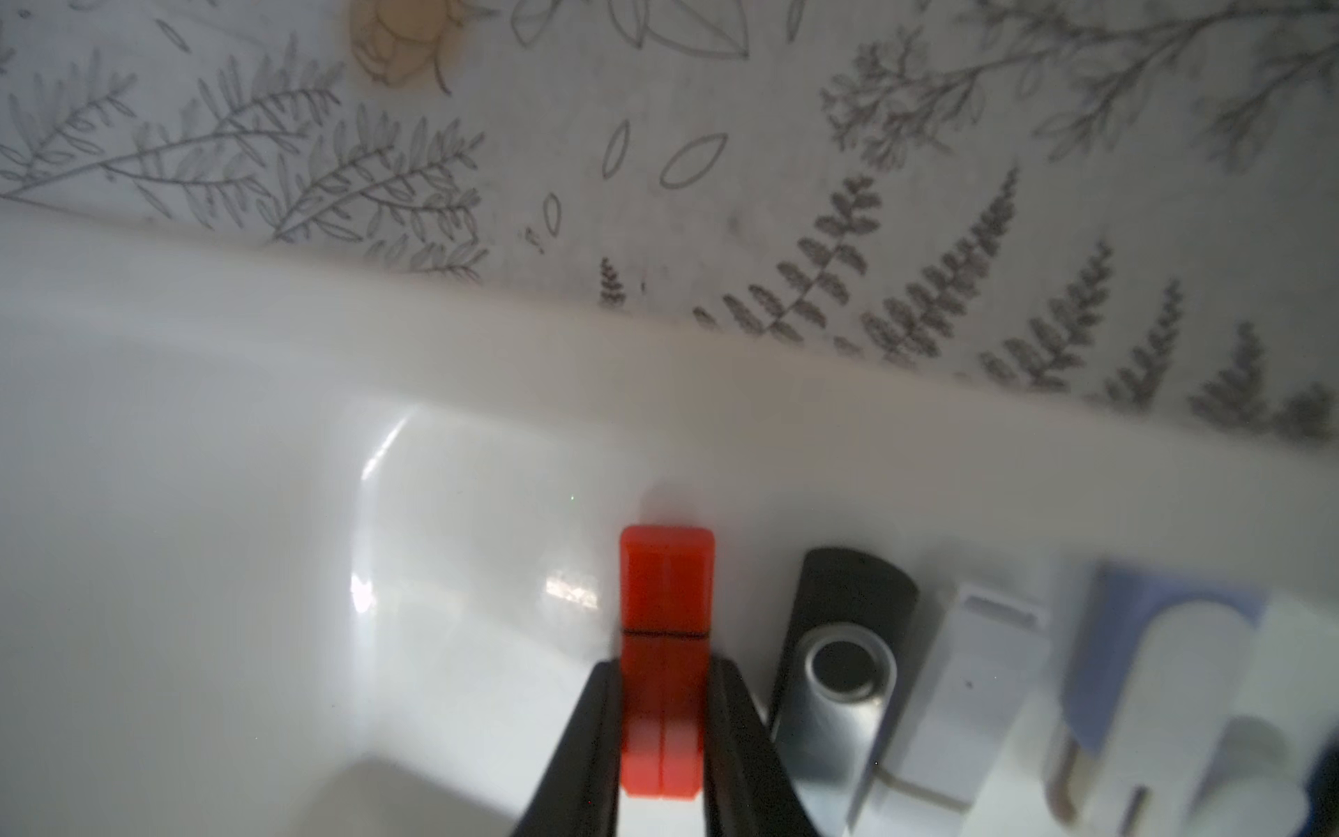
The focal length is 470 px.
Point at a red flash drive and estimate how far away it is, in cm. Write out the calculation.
Position in the image: (667, 559)
Opposite edges: (667, 527), (667, 796)
Apparent span = 796 − 527 = 269 px
Physical span ≈ 5.1 cm
Distance from the camera = focal length × physical span ÷ apparent span = 470 × 5.1 ÷ 269 = 8.9 cm
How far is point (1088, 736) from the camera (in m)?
0.083
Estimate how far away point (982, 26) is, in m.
0.071
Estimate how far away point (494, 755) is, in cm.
11.0
